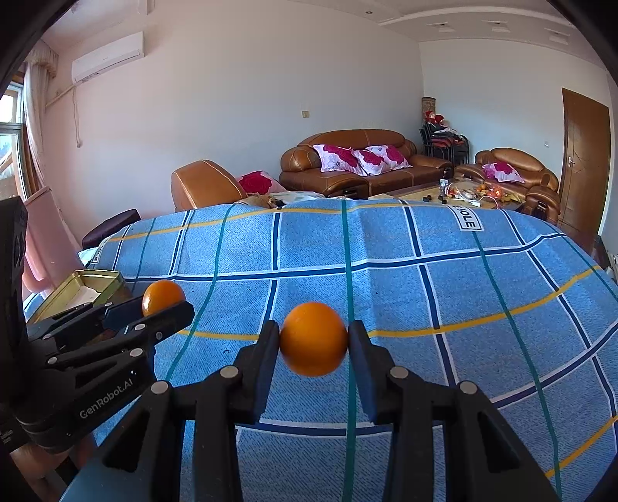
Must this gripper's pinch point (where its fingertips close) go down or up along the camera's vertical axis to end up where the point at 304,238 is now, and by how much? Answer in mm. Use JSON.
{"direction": "up", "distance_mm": 67}

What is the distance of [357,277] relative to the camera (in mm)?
235

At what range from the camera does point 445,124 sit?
10.052 feet

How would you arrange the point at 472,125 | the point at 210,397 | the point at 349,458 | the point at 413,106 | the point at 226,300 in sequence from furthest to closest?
the point at 413,106, the point at 472,125, the point at 226,300, the point at 349,458, the point at 210,397

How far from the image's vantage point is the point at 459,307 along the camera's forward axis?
18.8cm

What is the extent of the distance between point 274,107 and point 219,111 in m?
0.617

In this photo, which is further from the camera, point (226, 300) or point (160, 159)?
point (160, 159)

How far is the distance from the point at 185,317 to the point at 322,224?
0.590ft

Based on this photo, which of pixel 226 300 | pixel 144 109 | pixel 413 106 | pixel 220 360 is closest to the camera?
pixel 220 360

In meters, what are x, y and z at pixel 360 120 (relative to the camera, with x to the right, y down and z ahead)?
(0.667, -1.997, 2.771)

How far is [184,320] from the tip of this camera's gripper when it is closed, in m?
0.087

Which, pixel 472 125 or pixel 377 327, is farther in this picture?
pixel 472 125

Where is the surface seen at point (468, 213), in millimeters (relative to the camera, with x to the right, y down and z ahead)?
(196, -65, 245)

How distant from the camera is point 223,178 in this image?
1.169 meters

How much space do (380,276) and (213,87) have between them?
8.558ft

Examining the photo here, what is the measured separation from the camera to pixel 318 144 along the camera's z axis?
2385mm

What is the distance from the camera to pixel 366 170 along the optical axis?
223.4cm

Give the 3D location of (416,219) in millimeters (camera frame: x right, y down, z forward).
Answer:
(122, -54, 252)

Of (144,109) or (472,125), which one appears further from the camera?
(472,125)

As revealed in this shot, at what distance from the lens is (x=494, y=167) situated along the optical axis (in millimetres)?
2181

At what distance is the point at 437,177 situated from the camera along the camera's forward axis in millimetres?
2576

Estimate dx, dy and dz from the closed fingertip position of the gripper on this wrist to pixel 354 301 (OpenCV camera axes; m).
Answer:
(0.039, -0.003, 0.092)

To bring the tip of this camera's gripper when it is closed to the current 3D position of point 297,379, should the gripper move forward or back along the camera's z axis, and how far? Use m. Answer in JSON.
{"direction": "forward", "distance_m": 0.034}

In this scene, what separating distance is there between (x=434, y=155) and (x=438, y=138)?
0.308 meters

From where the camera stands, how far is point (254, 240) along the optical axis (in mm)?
274

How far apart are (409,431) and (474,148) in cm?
428.7

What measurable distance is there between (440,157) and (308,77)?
7.454ft
